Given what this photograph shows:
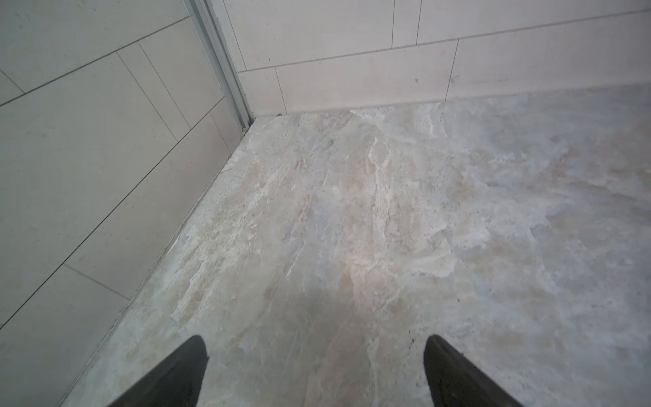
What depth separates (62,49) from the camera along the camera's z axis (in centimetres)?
23.9

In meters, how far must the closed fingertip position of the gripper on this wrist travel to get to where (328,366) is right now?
0.10

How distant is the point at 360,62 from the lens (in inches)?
15.54

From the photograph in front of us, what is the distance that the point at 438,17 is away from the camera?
0.33 metres

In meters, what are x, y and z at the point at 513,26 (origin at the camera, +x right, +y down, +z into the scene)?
(0.282, -0.251, 0.320)

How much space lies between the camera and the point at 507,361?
0.16 m

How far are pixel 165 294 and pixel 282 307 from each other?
13.7 centimetres

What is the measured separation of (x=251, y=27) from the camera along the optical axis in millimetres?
398

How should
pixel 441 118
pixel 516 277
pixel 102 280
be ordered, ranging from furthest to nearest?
1. pixel 441 118
2. pixel 102 280
3. pixel 516 277

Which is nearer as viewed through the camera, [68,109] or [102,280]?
[68,109]

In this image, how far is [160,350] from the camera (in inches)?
8.20

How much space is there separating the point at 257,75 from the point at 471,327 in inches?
19.65

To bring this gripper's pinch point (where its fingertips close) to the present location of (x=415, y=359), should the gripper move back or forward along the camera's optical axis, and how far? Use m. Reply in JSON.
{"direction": "forward", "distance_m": 0.072}

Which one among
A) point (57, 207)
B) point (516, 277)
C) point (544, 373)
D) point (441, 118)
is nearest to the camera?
point (544, 373)

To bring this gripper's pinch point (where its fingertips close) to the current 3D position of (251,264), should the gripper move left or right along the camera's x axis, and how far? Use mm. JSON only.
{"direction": "left", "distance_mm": 68}

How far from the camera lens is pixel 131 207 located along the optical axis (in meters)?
0.30

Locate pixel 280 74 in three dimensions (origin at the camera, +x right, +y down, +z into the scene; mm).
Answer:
(-65, -257, 439)

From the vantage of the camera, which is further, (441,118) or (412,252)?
(441,118)

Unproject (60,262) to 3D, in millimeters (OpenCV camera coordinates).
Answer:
(-266, 44, 237)

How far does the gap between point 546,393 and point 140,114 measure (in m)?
0.48

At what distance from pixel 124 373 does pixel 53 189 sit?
0.620 feet

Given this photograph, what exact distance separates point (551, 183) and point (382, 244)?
0.19 metres

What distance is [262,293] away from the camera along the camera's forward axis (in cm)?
22.4

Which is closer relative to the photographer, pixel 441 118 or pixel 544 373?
pixel 544 373

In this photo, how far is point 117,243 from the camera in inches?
11.31

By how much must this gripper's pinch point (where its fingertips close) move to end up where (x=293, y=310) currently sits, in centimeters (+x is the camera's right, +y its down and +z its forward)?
(-1.7, 2.9, 11.3)
